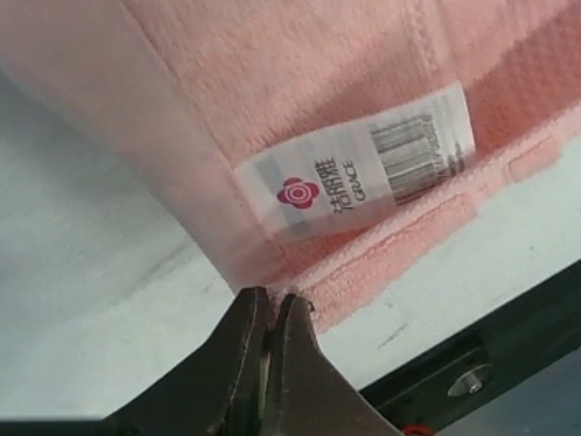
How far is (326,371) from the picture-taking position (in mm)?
96

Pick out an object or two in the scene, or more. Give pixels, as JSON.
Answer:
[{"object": "small white printed label", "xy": [379, 162]}]

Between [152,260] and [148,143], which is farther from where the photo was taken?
[152,260]

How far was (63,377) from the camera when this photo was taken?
0.21 metres

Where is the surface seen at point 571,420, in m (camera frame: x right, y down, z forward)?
(0.269, 0.193, 0.608)

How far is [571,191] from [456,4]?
0.14m

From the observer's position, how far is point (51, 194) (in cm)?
15.2

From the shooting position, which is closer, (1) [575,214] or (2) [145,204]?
(2) [145,204]

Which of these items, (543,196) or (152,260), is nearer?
(152,260)

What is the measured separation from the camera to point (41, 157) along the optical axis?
143mm

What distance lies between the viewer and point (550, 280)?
1.065 feet

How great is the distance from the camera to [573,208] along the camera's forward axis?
0.28 m

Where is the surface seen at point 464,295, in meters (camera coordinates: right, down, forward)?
(0.079, 0.035, 0.291)

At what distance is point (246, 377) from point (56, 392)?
14.2 cm

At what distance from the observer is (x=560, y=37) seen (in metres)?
0.17

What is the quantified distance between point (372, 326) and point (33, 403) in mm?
136

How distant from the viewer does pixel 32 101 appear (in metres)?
0.13
